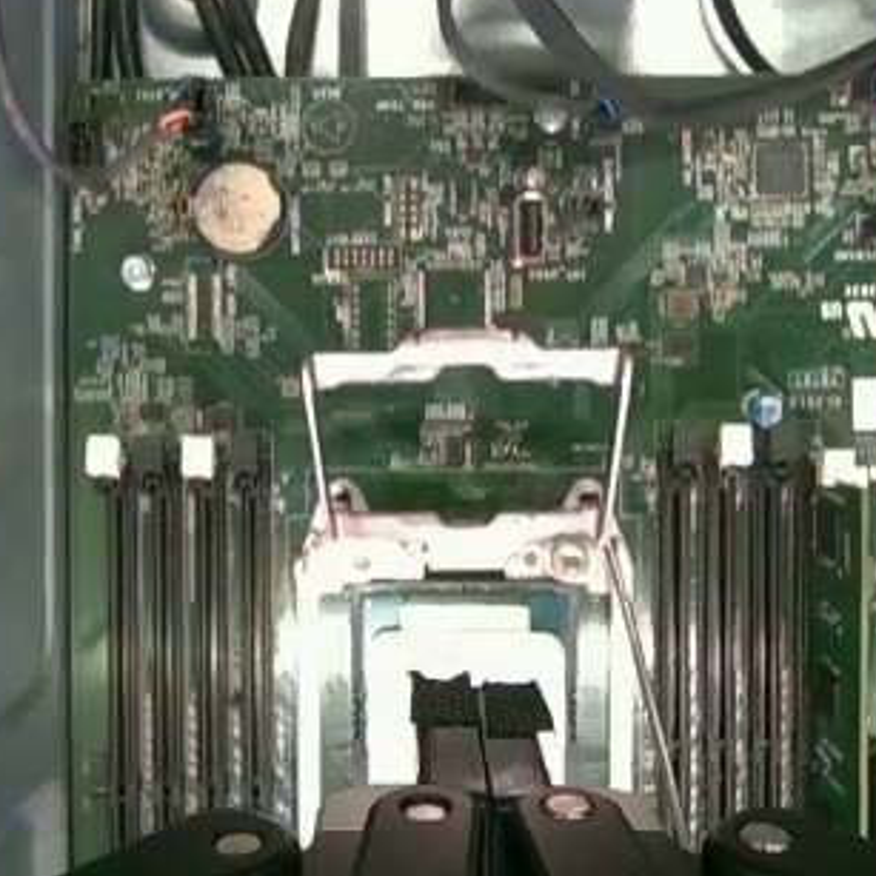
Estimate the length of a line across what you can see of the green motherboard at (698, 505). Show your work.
Real size ≈ 15.8 cm
Edge pixels: (688, 822), (710, 129)
Size in the image = √((710 − 688)² + (822 − 129)²) = 693 px
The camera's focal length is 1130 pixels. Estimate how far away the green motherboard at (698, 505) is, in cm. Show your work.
Distance = focal length × real size ÷ size in the image = 1130 × 15.8 ÷ 693 = 25.8 cm
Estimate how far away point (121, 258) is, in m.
0.261
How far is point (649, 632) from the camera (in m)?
0.257
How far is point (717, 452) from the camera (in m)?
0.244
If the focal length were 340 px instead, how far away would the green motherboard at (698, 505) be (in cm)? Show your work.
Distance = focal length × real size ÷ size in the image = 340 × 15.8 ÷ 693 = 7.8 cm
